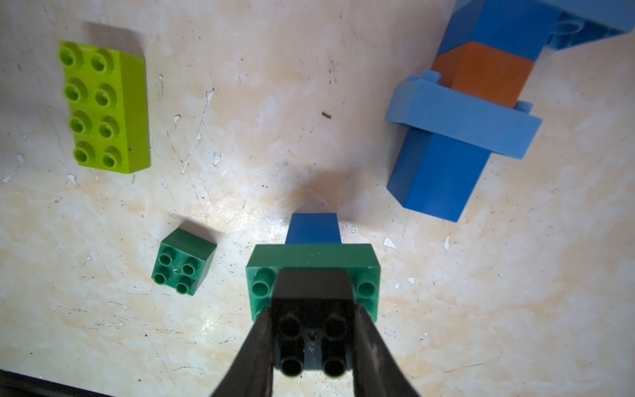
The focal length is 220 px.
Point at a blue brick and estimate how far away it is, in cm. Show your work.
Position in the image: (313, 228)
Edge pixels: (288, 228), (339, 228)
Size in pixels = 339 - 288 = 51 px
True size ≈ 3.2 cm
Depth = focal length · true size / size in pixels = 220 · 3.2 / 51 = 13.8 cm
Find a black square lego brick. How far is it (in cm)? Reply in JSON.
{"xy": [312, 291], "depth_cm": 8.6}
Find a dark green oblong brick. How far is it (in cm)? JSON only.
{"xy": [312, 255], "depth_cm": 10.9}
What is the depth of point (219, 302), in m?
0.185
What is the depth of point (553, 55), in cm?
12.5
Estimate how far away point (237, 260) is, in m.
0.172
